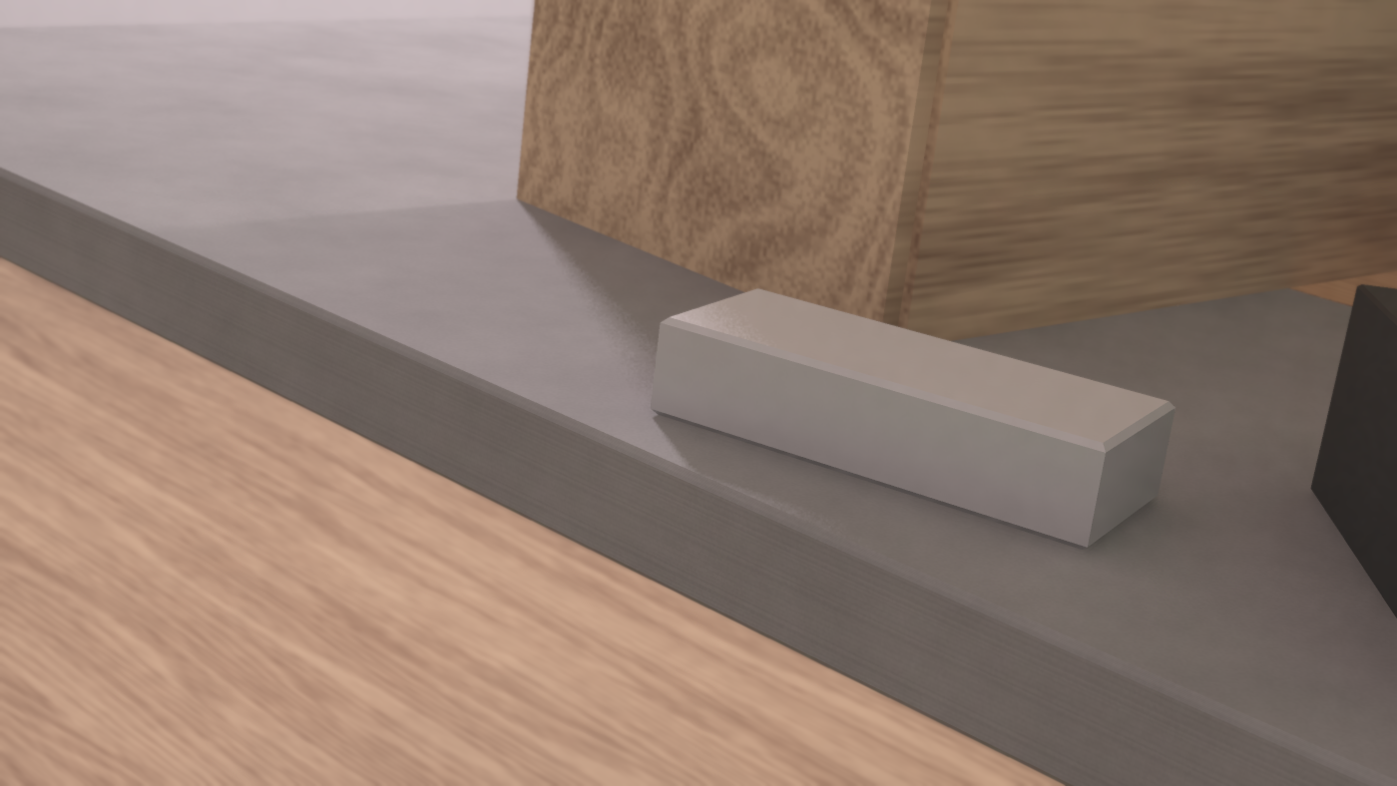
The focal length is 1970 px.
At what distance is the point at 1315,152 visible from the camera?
0.66 meters

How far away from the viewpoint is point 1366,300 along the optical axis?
0.45 m

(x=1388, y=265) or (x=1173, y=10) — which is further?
(x=1388, y=265)

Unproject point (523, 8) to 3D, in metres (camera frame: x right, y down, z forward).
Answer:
(-0.341, -0.749, 3.844)

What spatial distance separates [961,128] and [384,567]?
186.0cm

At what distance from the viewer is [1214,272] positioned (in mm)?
641

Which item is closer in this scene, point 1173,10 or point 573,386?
point 573,386

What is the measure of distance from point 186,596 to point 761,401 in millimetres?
1839

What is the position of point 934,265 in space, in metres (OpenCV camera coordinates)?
(0.065, -0.035, 0.547)

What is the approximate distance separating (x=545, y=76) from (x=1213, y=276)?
0.746 feet

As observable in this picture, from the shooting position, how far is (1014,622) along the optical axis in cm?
38.3

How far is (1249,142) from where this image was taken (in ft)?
2.07

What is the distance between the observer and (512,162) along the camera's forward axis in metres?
0.72

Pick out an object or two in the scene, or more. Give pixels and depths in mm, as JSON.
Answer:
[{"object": "block", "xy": [915, 413], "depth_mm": 433}]

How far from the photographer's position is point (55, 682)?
1966 millimetres

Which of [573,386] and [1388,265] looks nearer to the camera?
[573,386]

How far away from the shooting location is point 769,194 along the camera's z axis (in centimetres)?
57.3

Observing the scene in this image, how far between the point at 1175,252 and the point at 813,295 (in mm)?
132
